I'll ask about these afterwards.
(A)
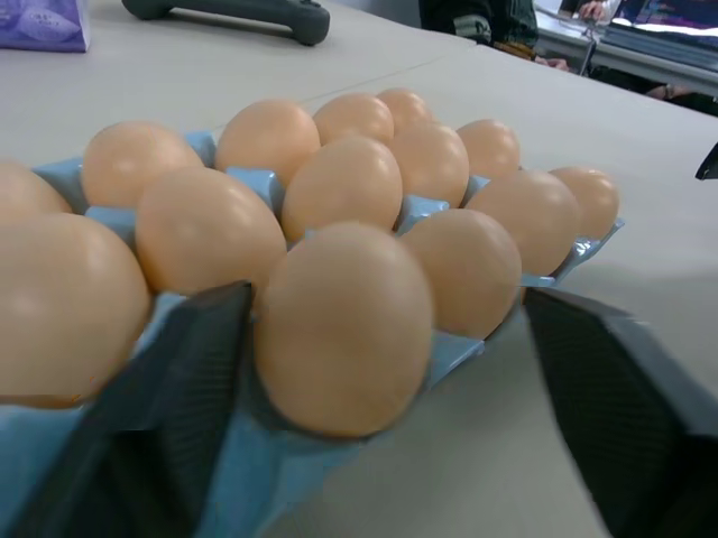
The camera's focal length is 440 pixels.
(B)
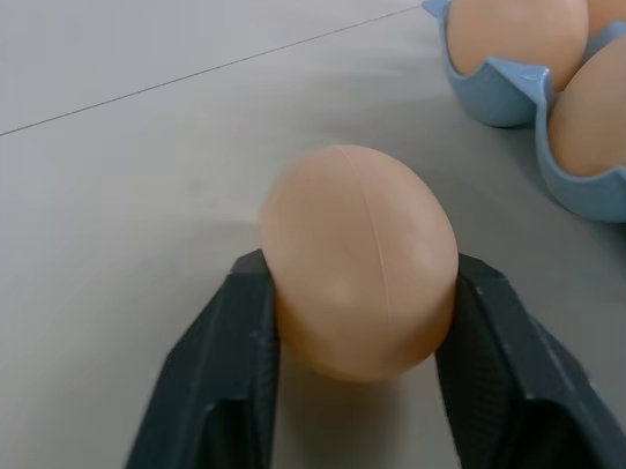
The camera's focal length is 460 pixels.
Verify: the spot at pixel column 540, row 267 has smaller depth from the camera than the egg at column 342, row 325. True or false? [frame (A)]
false
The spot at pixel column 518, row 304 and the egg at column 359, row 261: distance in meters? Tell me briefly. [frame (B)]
The distance is about 0.027 m.
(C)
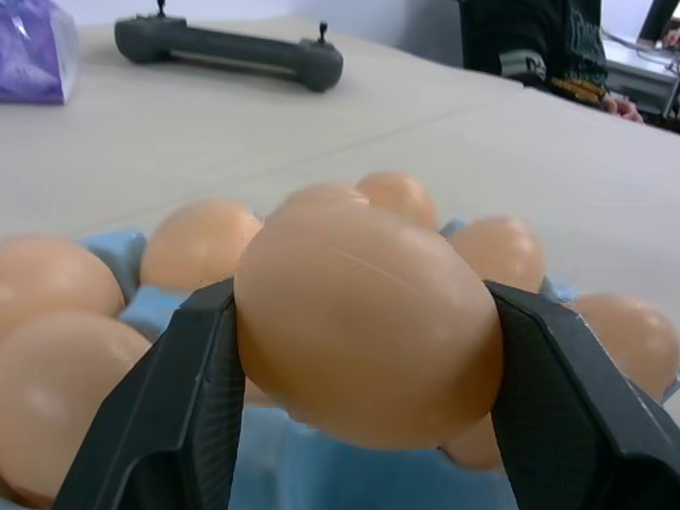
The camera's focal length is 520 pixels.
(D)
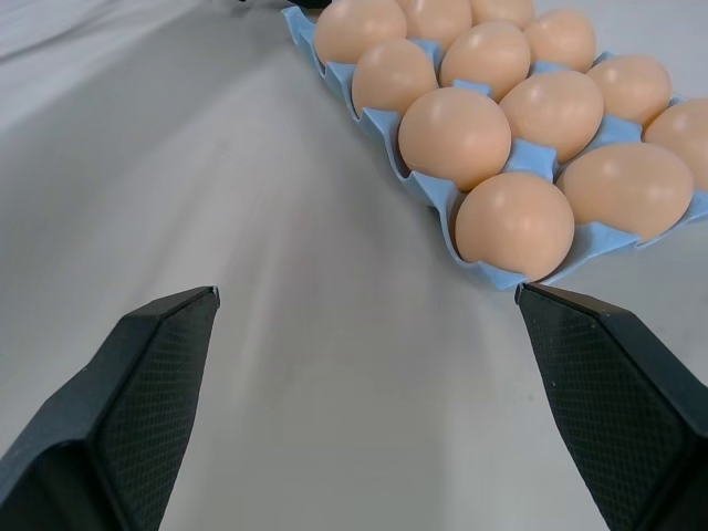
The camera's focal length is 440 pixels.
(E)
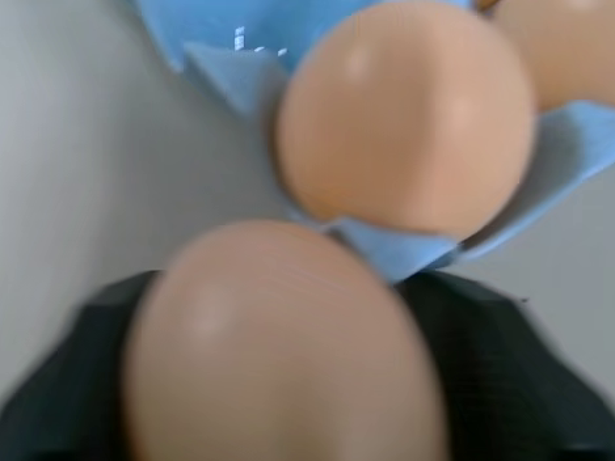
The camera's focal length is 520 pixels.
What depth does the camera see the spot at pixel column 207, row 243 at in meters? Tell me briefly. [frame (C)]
Depth: 0.161 m.
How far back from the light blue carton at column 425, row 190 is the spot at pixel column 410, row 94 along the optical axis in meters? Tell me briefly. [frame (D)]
Depth difference is 0.026 m.
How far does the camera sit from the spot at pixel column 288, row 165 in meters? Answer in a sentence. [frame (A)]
The camera is 0.175 m from the spot at pixel column 288, row 165.
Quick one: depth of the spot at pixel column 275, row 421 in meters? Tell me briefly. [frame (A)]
About 0.091 m.
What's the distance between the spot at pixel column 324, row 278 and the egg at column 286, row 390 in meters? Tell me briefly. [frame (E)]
About 0.016 m apart.
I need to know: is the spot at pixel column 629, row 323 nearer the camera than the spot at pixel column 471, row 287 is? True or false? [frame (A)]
true
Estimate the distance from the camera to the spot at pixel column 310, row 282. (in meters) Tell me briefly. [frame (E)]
Estimated at 0.067 m.
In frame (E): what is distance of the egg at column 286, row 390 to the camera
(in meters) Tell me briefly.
That's 0.059 m.
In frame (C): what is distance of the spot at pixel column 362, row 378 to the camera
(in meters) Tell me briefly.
Looks like 0.080 m.
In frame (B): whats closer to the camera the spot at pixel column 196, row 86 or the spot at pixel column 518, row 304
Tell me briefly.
The spot at pixel column 518, row 304, it seems.
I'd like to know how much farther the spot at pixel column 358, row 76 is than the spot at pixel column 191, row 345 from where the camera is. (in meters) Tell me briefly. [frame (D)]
Looks like 0.114 m.
